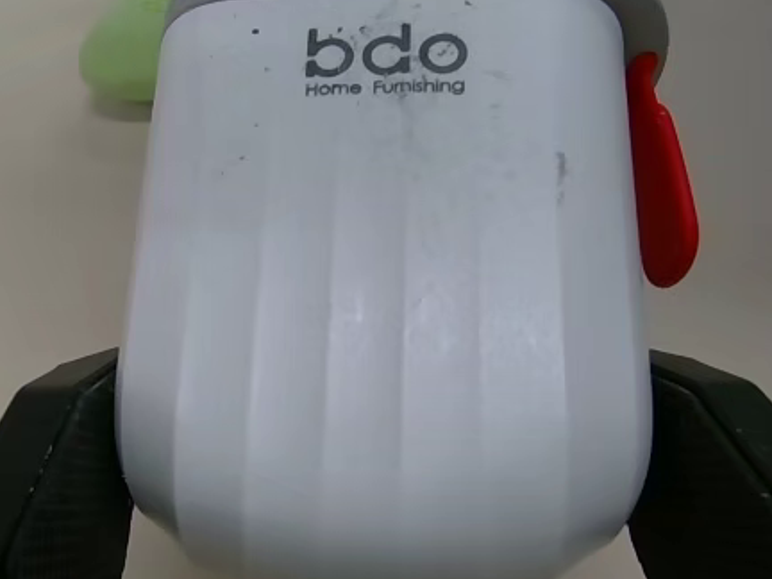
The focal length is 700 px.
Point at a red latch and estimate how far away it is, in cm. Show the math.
Position in the image: (667, 209)
Endpoints: (653, 55), (673, 284)
Size in pixels = √((673 − 653)² + (284 − 55)²) = 230 px
Physical size ≈ 3.0 cm
Depth = focal length × physical size ÷ size in pixels = 700 × 3.0 ÷ 230 = 9.1 cm
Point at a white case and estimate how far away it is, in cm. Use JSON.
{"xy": [385, 411], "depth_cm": 7.0}
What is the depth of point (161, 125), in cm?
8.8
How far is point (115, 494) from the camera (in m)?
0.084
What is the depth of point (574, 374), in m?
0.069
